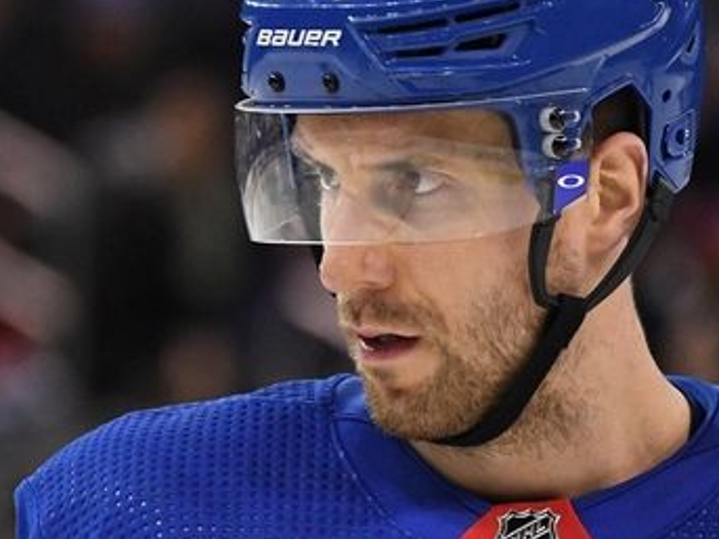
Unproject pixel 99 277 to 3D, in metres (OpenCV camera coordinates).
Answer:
(-0.63, 0.02, 13.66)

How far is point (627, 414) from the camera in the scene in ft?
16.8

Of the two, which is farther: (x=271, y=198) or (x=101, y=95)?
(x=101, y=95)

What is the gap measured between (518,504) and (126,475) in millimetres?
378

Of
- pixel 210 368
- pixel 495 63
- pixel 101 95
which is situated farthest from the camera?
pixel 101 95

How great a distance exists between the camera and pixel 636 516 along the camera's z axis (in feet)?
16.3

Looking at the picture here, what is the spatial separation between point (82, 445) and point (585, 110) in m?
0.68

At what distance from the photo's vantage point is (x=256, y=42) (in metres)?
4.87

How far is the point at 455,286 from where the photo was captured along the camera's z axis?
191 inches

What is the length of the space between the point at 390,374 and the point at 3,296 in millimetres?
11743

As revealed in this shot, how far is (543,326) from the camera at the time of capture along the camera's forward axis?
495cm

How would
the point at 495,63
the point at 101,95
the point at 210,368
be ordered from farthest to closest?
the point at 101,95 > the point at 210,368 > the point at 495,63

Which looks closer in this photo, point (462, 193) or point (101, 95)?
point (462, 193)

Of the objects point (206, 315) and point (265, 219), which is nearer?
point (265, 219)

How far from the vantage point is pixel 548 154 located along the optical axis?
4.83m

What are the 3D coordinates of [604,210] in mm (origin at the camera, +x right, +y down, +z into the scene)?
(221, -53, 5051)

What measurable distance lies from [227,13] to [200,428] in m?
11.3

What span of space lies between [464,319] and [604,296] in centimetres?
20

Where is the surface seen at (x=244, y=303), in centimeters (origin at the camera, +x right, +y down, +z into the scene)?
(-29, 8, 1407)

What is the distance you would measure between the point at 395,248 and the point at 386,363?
106 millimetres

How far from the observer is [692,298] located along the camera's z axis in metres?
15.0

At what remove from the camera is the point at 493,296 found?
4.89 m

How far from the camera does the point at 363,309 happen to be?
4852mm
